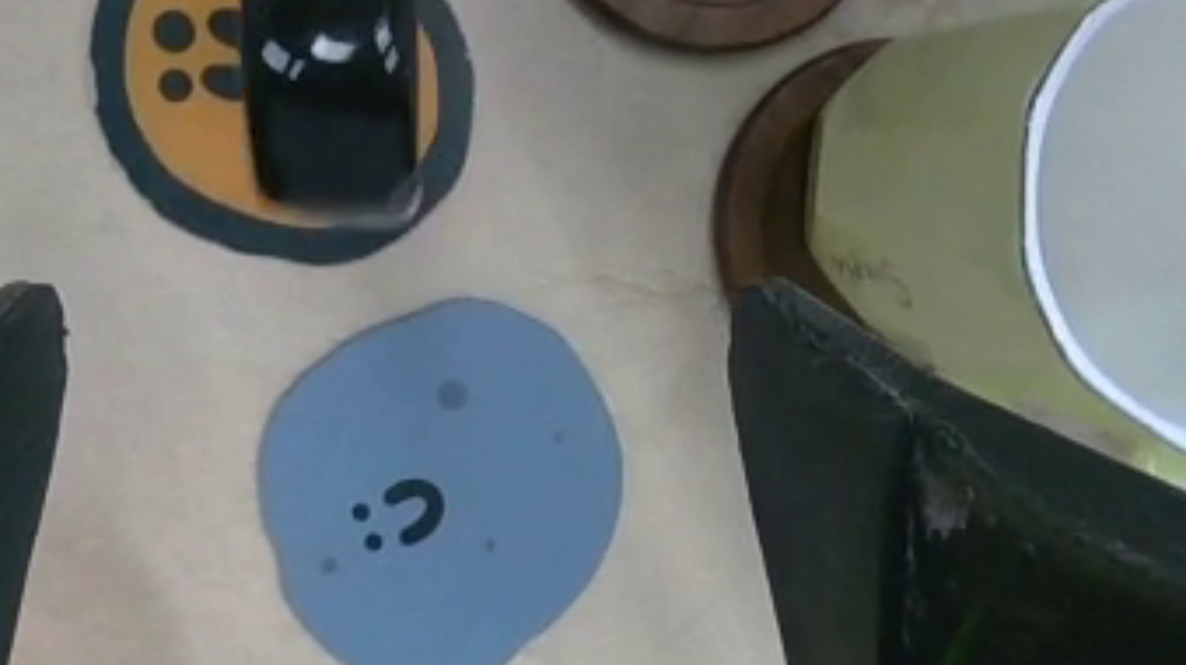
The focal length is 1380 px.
Quick check: width of the grey-blue coaster near (439, 467)? I need it in cm. Answer in a sentence.
Answer:
It measures about 8.5 cm.
